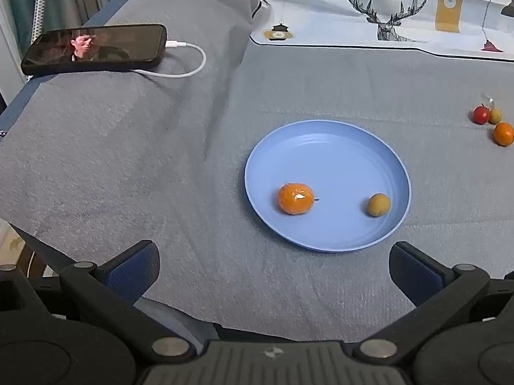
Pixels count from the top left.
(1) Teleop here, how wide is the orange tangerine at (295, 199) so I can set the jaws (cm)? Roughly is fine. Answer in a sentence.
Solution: From the image, the width of the orange tangerine at (295, 199) is estimated at 4 centimetres.
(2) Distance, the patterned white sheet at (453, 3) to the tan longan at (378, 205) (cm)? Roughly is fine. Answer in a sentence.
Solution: The real-world distance between the patterned white sheet at (453, 3) and the tan longan at (378, 205) is approximately 57 centimetres.
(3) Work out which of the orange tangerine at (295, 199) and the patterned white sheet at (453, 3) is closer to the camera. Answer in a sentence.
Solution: Of the two, the orange tangerine at (295, 199) and the patterned white sheet at (453, 3), the one nearest the camera is the orange tangerine.
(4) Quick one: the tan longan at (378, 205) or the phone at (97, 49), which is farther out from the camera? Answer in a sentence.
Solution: Between the phone at (97, 49) and the tan longan at (378, 205), the object deeper in the scene is the tan longan.
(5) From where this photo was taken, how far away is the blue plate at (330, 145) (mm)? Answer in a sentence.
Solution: The z-distance from the camera to the blue plate at (330, 145) is 468 millimetres.
